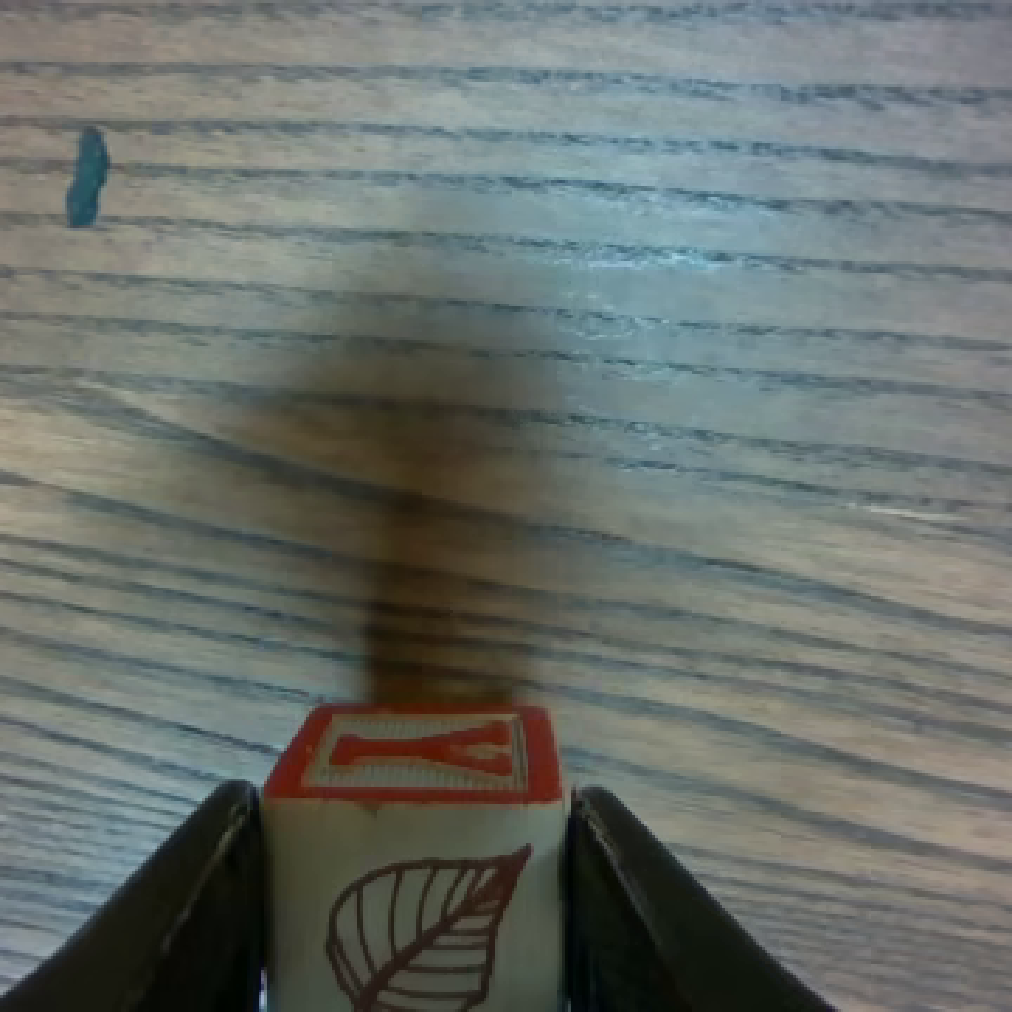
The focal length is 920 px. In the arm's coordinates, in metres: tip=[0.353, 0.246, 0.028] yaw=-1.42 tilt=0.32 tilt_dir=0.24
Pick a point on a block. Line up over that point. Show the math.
Block: at (411, 788)
Spot straight below the gripper: (411, 836)
Gap right in the image ≈ 0.000 m
Gap up in the image ≈ 0.007 m
Image right, in the arm's axes = (cos(yaw), sin(yaw)) = (cos(-1.42), sin(-1.42)) = (0.150, -0.989)
Image up, in the arm's axes = (-sin(yaw), cos(yaw)) = (0.989, 0.150)
Move = gap right × image right + gap up × image up = 0.000 × (0.150, -0.989) + 0.007 × (0.989, 0.150) = (0.007, 0.001) m
Goal = tip + move = (0.353, 0.246) + (0.007, 0.001) = (0.360, 0.247) m
Distance to move = √(0.007² + 0.001²) = 0.007 m
Already lined up (within 0.02 m)? 0.007 < 0.02, so yes
